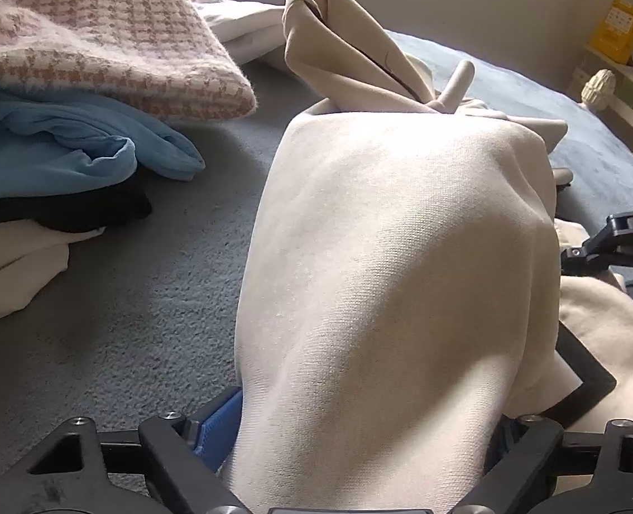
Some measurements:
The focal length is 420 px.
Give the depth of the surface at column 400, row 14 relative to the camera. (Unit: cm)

130.6 cm.

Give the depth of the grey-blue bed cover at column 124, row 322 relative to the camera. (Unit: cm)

17.0 cm.

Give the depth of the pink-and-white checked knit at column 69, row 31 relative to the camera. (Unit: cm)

18.7 cm.

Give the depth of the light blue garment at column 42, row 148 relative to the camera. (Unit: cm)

17.3 cm.

